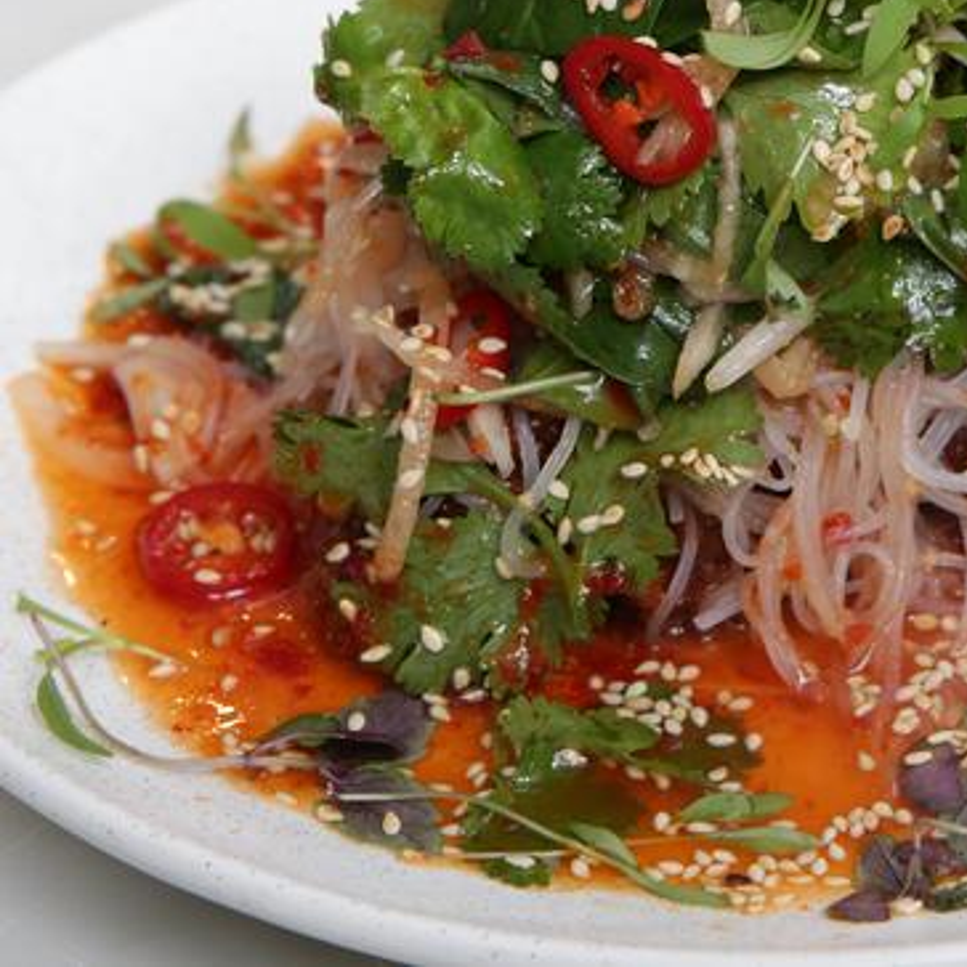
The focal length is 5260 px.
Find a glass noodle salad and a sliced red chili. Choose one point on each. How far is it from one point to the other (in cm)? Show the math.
Glass noodle salad: pixel (753, 365), depth ≈ 63.2 cm
Sliced red chili: pixel (219, 543), depth ≈ 64.1 cm
Gap in the image plane ≈ 6.9 cm
Depth gap = 64.1 − 63.2 = 0.9 cm
Total distance = √(gap in the image plane² + depth gap²) = √(6.9² + 0.9²) = 7.0 cm
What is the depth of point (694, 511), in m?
0.638
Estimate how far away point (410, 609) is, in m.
0.624
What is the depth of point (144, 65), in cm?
70.3
